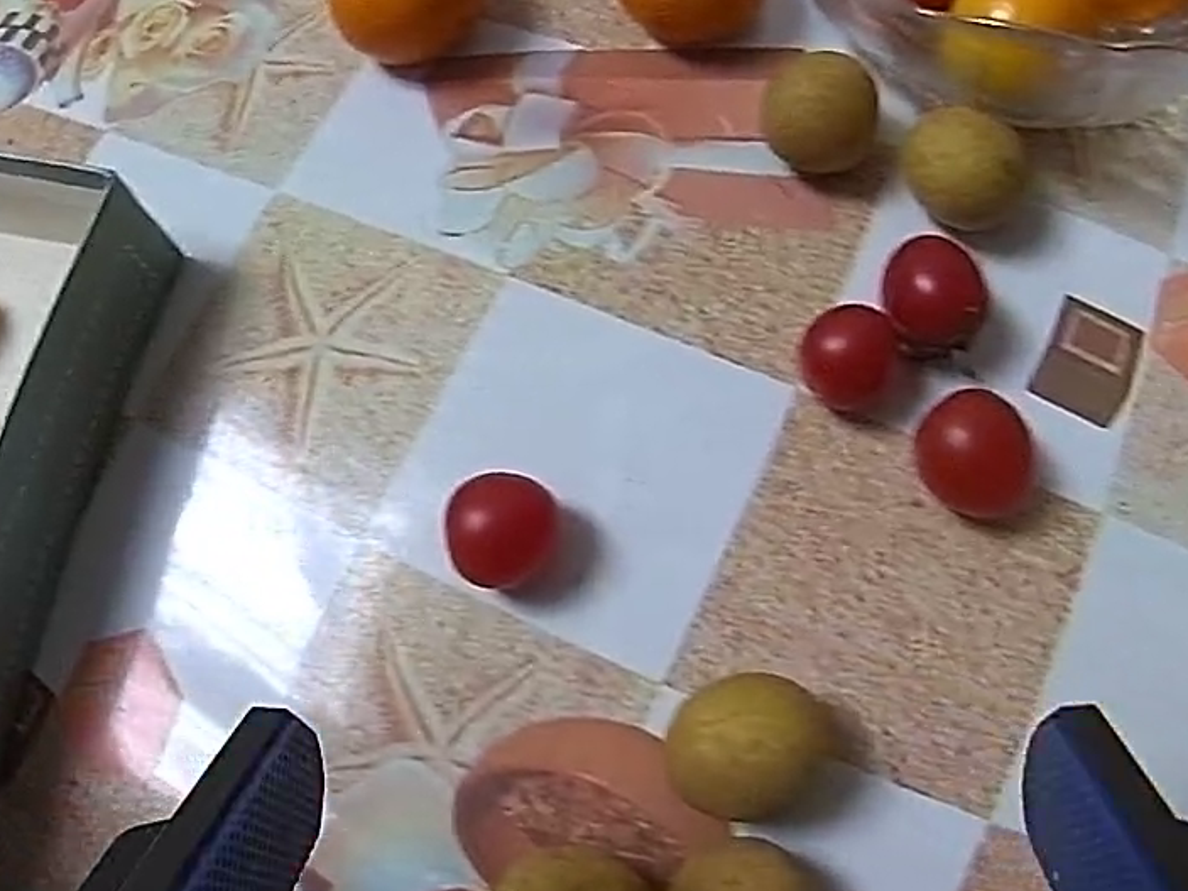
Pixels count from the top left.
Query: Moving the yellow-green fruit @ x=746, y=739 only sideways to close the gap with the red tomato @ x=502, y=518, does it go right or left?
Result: left
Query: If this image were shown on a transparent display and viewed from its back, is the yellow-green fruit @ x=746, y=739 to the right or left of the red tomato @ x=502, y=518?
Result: left
